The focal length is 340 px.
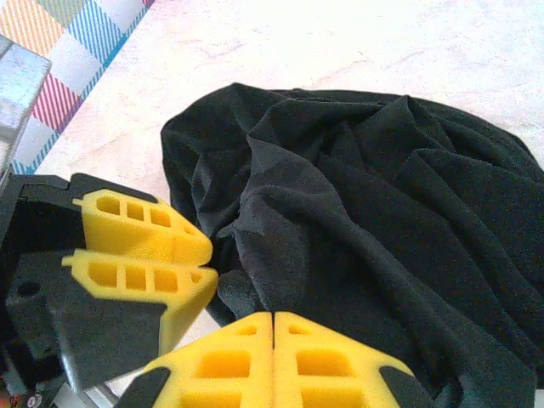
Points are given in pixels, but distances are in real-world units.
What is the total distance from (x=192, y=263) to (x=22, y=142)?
0.641 metres

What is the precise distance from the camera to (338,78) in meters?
0.386

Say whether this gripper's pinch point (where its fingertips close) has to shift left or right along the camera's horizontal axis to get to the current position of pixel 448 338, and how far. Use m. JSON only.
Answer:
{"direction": "right", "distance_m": 0.082}

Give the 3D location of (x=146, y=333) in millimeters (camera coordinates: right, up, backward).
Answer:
(-44, -47, -121)

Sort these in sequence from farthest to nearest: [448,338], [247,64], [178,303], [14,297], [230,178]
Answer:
[247,64], [230,178], [448,338], [178,303], [14,297]

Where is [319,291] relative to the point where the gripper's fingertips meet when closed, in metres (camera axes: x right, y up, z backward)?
(0.022, -0.005, -0.063)

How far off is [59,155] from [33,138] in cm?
10.6

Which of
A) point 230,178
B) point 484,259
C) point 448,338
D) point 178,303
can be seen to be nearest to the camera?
point 178,303

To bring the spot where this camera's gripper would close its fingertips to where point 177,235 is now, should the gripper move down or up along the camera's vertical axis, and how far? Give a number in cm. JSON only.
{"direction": "up", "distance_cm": 2.1}

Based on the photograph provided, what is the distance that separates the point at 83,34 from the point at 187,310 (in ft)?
2.424

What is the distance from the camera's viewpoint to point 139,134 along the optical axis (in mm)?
509

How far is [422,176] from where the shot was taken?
8.76 inches

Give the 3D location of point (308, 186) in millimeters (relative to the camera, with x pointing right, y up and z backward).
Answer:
(23, 11, -195)

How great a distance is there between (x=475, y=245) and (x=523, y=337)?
53mm

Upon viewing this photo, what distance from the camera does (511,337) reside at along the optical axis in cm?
17.5

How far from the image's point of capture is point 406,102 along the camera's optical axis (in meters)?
0.260

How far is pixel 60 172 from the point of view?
560 millimetres

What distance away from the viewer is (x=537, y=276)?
193 mm

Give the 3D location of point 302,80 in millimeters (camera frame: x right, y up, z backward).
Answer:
(42, 154, -410)

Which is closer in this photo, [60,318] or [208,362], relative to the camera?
[208,362]

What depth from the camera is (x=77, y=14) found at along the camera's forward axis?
25.46 inches

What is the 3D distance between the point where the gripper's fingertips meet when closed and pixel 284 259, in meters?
0.053

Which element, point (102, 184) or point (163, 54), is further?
point (163, 54)

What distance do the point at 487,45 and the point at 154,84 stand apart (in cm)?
46.9

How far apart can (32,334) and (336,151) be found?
24.1 centimetres

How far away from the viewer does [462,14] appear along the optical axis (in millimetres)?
351

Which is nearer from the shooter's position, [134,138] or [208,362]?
[208,362]
